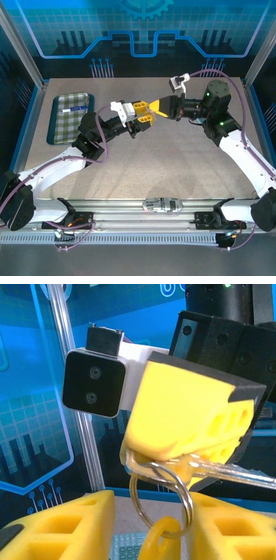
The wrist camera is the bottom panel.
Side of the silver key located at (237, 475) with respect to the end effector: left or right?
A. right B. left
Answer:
A.
